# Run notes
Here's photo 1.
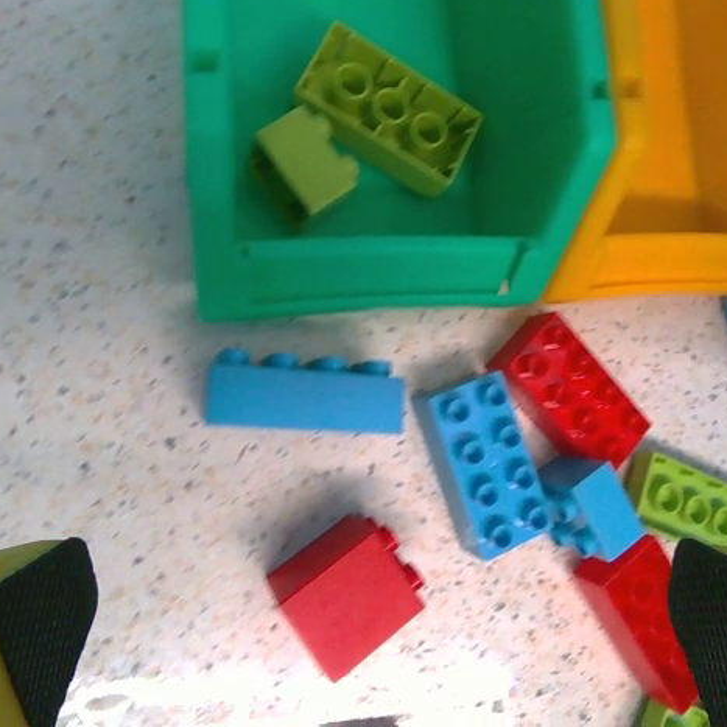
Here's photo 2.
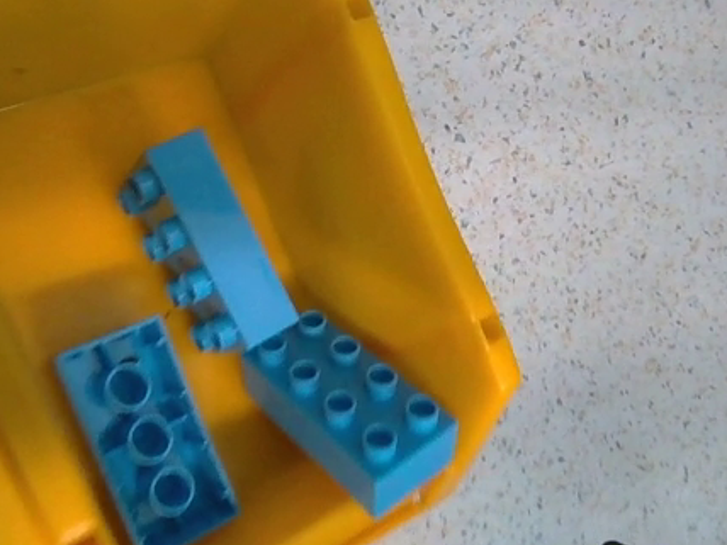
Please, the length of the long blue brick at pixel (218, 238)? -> 6.2 cm
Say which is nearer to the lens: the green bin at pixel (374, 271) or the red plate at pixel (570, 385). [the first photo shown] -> the green bin
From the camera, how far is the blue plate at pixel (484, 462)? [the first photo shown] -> 21.9 cm
